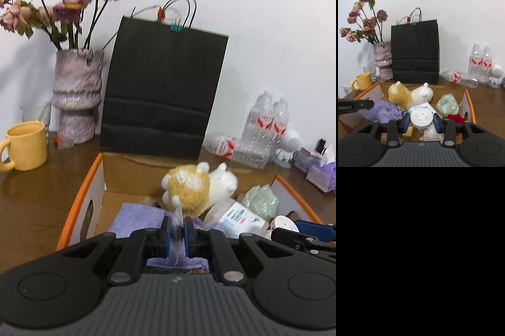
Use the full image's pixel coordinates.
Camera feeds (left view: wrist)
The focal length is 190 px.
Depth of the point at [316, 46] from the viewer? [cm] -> 44.1
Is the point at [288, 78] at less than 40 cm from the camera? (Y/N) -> N
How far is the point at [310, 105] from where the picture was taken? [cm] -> 56.3
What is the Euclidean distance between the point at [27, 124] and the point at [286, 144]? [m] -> 0.767
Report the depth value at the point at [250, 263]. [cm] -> 7.1
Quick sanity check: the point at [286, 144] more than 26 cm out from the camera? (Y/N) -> Y
